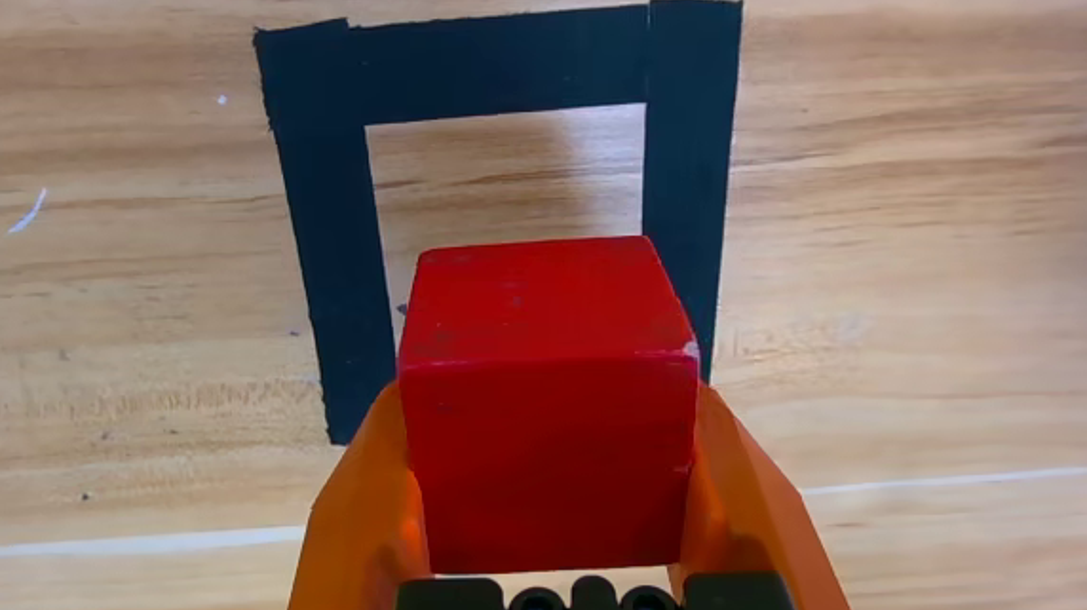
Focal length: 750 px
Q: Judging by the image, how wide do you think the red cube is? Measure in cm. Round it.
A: It measures about 4 cm.
